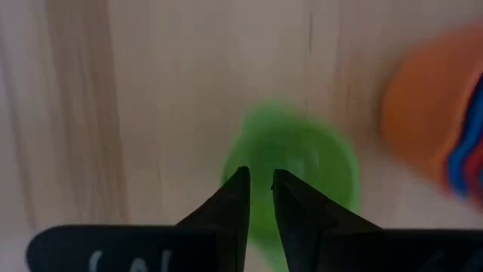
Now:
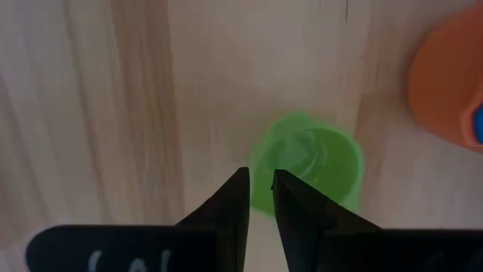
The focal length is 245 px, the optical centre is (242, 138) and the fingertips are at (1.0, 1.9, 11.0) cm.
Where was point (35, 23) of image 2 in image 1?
out of view
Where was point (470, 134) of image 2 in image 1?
[441, 174]
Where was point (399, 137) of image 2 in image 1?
[375, 173]
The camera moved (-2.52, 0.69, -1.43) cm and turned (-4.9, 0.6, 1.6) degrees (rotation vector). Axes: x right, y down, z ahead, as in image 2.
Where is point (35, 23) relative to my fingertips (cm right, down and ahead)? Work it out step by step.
Match in image 1: out of view, so can't triangulate
Estimated depth ≈ 11.7 cm
Right of the camera = (x - centre x) * depth / focal length = (35 - 242) * 11.7 / 245 = -9.9 cm
Down from the camera = (y - centre y) * depth / focal length = (23 - 138) * 11.7 / 245 = -5.5 cm
Offset = (right, down, depth) - fingertips = (-9.9, -5.5, 11.7) - (1.0, 1.9, 11.0) = (-10.9, -7.4, 0.7) cm
Would closing now pinch that exact spot? no
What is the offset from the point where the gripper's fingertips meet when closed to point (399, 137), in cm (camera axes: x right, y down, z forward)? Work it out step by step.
Match in image 1: (375, 173)
Lens distortion: small
With the camera's turn undone = (375, 173) rotated by (4.9, -0.6, -1.6) degrees = (371, 148)
Disparity in x = 371 - 399 = -28 px
Pixels from centre = 371 - 242 = 129 px
Depth = (focal length * move right - pixels from centre * move ahead) / disparity = (245 * (-2.52) - 129 * (-1.43)) / (-28) = (-617.4 - (-184.47)) / (-28) = -432.93 / (-28) = 15.5 cm
Right of the camera = (x - centre x) * depth / focal length = (399 - 242) * 15.5 / 245 = 9.9 cm
Down from the camera = (y - centre y) * depth / focal length = (137 - 138) * 15.5 / 245 = -0.1 cm
Offset = (right, down, depth) - fingertips = (9.9, -0.1, 15.5) - (1.0, 1.9, 11.0) = (8.9, -2.0, 4.5) cm
Would closing now pinch that exact spot? no
